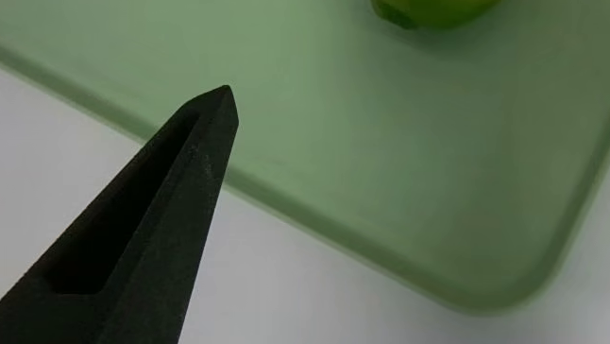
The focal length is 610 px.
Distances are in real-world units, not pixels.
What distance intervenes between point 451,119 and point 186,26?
13.4cm

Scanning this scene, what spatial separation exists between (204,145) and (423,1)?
0.126 m

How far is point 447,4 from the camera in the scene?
0.203 metres

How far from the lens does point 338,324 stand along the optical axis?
10.86 inches

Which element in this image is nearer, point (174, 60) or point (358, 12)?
point (358, 12)

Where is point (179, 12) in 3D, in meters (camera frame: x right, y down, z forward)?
(-0.057, -0.075, 0.300)

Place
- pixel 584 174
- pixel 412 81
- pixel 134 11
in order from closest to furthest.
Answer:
pixel 584 174, pixel 412 81, pixel 134 11

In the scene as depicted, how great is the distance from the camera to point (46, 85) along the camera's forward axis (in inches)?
13.15

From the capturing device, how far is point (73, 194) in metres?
0.334

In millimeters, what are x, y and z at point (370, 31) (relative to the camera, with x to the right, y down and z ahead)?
(29, -61, 261)

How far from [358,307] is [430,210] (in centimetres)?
5.4

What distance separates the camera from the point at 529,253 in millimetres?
238

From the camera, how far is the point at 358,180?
10.51 inches

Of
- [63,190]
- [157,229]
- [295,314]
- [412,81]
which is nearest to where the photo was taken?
[157,229]

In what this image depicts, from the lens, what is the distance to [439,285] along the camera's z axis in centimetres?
25.4

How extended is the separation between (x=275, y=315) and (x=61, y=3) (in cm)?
18.9

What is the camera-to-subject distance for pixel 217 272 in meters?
0.301

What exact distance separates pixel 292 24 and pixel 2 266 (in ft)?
0.672

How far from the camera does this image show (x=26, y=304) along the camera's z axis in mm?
78

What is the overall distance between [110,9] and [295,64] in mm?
103

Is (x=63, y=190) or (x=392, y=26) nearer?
(x=392, y=26)

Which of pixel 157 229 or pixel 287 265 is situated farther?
pixel 287 265

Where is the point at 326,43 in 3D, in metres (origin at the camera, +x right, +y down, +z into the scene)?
(0.010, -0.057, 0.270)
